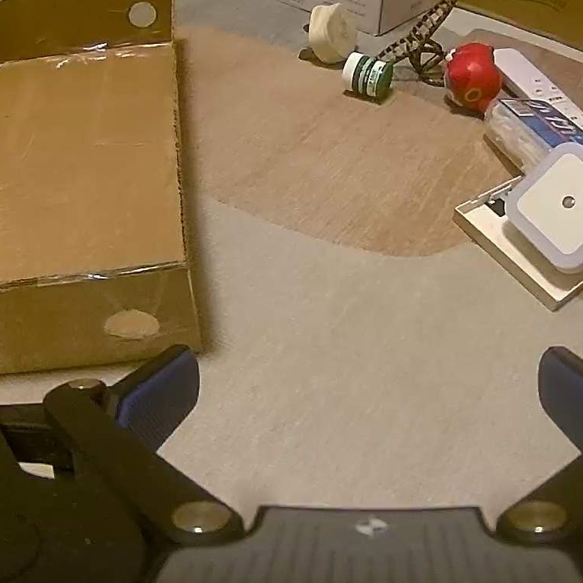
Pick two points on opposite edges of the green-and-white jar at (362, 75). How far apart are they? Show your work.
Physical span ≈ 4.0 cm
Edge pixels: (342, 69), (391, 85)
Span in the image = √((391 - 342)² + (85 - 69)²) = 52 px
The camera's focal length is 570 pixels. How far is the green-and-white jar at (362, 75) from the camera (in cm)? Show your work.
Depth = focal length · physical span / span in the image = 570 · 4.0 / 52 = 43.8 cm
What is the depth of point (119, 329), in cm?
23.4
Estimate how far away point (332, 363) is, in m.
0.271
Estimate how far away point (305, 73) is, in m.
0.469
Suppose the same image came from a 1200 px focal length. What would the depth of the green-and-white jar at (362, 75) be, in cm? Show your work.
Depth = focal length · physical span / span in the image = 1200 · 4.0 / 52 = 92.3 cm
